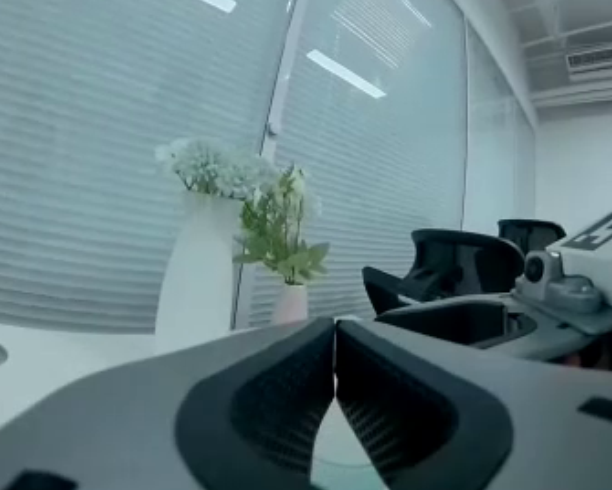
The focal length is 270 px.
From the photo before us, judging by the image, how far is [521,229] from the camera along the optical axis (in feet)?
3.140

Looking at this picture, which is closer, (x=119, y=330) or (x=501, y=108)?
(x=119, y=330)

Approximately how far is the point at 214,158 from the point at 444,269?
20.35 inches

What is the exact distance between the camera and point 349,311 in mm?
868

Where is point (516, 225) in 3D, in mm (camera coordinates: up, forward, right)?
(52, 979, 889)

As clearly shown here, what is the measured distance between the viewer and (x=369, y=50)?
0.772m

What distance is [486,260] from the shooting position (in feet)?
1.666

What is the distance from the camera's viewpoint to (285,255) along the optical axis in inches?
17.27

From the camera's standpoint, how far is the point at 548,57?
6.837 ft

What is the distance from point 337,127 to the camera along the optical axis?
29.02 inches

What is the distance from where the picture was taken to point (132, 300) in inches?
20.24

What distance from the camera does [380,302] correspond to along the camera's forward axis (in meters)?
0.726

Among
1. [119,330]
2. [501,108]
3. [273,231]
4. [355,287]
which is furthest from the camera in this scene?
[501,108]

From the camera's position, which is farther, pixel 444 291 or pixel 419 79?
pixel 419 79

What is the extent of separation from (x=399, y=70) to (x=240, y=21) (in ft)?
2.113

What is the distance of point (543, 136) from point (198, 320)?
4.084 meters

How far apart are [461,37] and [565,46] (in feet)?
7.822

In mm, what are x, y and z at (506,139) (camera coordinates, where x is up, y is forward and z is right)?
(793, 1743, 1604)

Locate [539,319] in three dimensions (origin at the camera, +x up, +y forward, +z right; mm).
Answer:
(-48, 126, 131)

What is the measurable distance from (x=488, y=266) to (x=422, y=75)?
0.902 metres

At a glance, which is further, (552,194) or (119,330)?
(552,194)

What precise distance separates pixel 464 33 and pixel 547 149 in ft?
7.962

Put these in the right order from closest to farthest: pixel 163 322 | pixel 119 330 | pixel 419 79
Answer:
pixel 163 322
pixel 119 330
pixel 419 79
